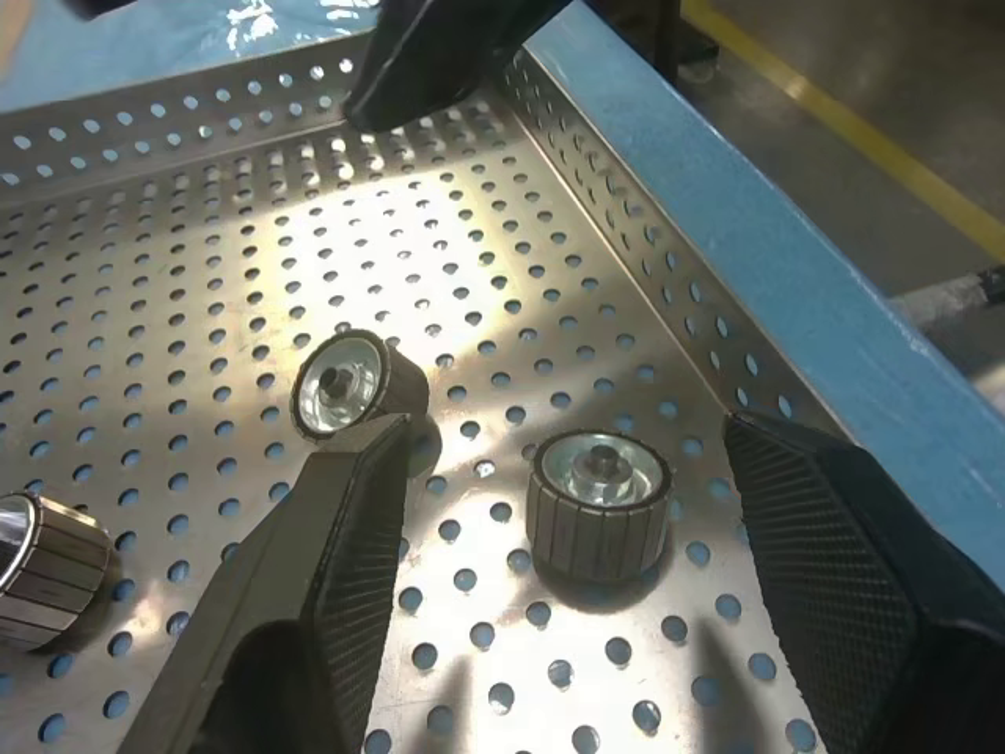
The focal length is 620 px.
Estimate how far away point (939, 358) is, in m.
0.181
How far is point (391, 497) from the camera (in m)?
0.087
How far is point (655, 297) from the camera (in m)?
0.196
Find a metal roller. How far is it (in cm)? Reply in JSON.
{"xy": [54, 549], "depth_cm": 14.2}
